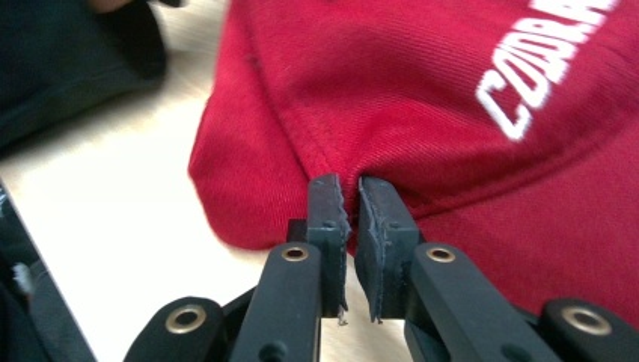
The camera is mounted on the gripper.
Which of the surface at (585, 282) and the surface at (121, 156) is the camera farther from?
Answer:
surface at (121, 156)
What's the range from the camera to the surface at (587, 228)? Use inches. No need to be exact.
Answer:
4
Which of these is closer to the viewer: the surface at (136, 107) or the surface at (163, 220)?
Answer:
surface at (163, 220)
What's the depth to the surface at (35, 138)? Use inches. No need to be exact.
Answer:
8
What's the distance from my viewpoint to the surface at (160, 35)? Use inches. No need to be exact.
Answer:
8
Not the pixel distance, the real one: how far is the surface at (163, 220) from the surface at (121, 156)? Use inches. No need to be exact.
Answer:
2
